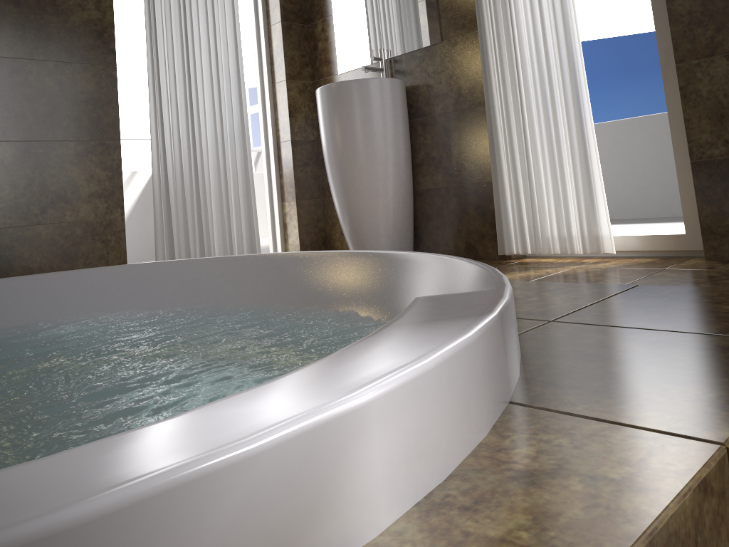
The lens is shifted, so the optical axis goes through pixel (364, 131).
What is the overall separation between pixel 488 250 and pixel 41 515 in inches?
106

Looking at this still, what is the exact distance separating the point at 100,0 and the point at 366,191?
1556 mm

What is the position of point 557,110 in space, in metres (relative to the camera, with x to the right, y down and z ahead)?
(0.80, -0.09, 2.57)

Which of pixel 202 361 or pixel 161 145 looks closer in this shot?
pixel 202 361

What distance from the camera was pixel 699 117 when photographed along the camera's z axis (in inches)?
86.8

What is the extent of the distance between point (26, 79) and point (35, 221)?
61 cm

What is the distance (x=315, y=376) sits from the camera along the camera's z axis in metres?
0.46

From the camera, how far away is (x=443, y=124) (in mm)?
3037

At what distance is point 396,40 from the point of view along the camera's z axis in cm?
325

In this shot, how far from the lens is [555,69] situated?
2577 millimetres

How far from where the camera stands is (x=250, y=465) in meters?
0.33

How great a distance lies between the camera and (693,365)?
664mm

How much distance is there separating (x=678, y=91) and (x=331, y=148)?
1515mm

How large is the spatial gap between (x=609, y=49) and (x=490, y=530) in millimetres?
17323

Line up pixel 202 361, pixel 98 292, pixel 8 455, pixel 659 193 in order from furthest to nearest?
pixel 659 193
pixel 98 292
pixel 202 361
pixel 8 455

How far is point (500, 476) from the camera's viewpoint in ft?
1.49

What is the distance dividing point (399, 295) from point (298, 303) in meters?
0.37

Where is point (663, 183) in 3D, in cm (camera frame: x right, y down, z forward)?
(231, 40, 475)

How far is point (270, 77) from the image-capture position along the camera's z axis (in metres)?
3.73

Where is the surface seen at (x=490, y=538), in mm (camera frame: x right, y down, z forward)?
(77, 248, 376)

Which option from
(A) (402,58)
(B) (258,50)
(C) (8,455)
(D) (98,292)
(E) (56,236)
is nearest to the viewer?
(C) (8,455)

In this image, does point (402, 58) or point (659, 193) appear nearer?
point (402, 58)
